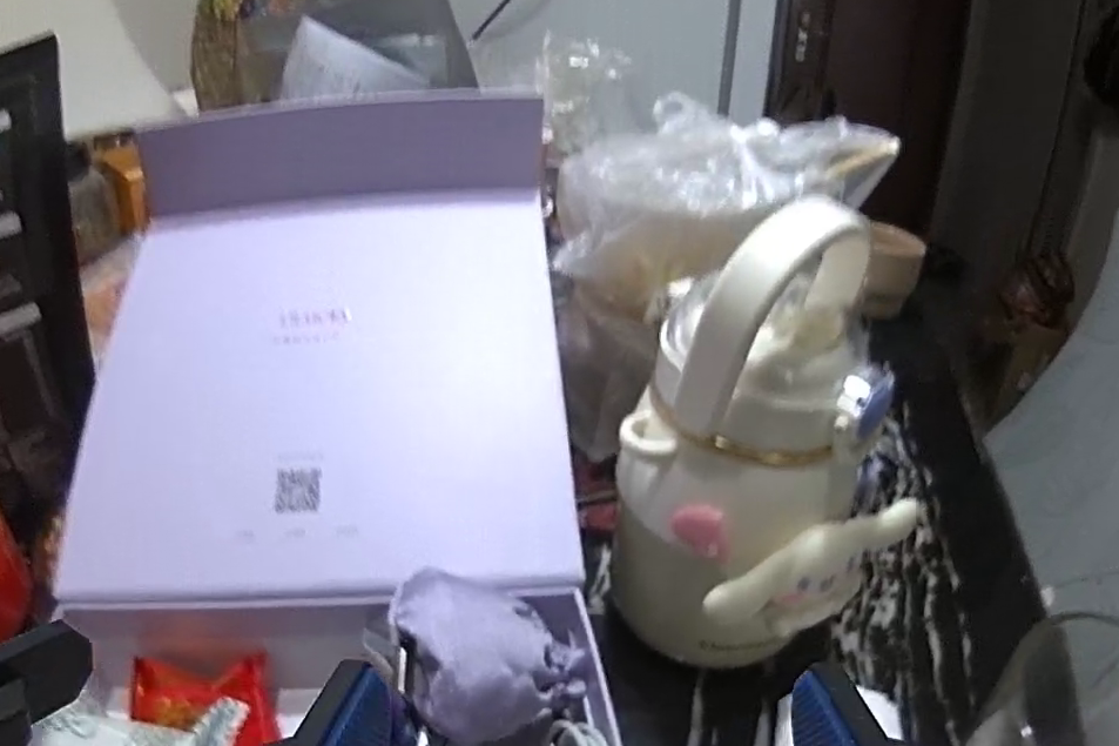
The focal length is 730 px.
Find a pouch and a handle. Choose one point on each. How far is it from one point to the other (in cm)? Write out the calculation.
Pouch: at (478, 663), depth ≈ 21.9 cm
Handle: at (747, 297), depth ≈ 20.8 cm
Gap in the image plane ≈ 13.8 cm
Depth gap = 21.9 - 20.8 = 1.1 cm
Distance = √(gap in the image plane² + depth gap²) = √(13.8² + 1.1²) = 13.8 cm
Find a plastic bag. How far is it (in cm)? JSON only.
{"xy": [699, 203], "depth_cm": 32.3}
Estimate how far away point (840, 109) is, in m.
3.134
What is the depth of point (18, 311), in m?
0.276
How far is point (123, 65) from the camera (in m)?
0.418
